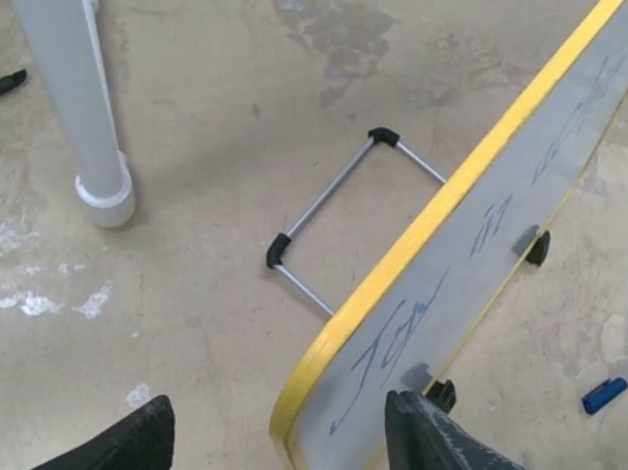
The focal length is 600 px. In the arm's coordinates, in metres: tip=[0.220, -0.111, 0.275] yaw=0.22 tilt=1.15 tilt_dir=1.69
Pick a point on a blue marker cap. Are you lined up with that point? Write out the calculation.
Blue marker cap: pixel (610, 389)
Going straight down, the gripper lands at: (289, 399)
Offset right in the image ≈ 0.300 m
Offset up in the image ≈ 0.050 m
Image right, in the arm's axes = (cos(yaw), sin(yaw)) = (cos(0.22), sin(0.22)) = (0.976, 0.218)
Image up, in the arm's axes = (-sin(yaw), cos(yaw)) = (-0.218, 0.976)
Move = offset right * image right + offset up * image up = 0.300 * (0.976, 0.218) + 0.050 * (-0.218, 0.976) = (0.282, 0.114) m
New position = tip + move = (0.220, -0.111) + (0.282, 0.114) = (0.502, 0.003) m
Length of the move = sqrt(0.282^2 + 0.114^2) = 0.304 m
Lined up (within 0.02 m)? 0.304 >= 0.02, so no
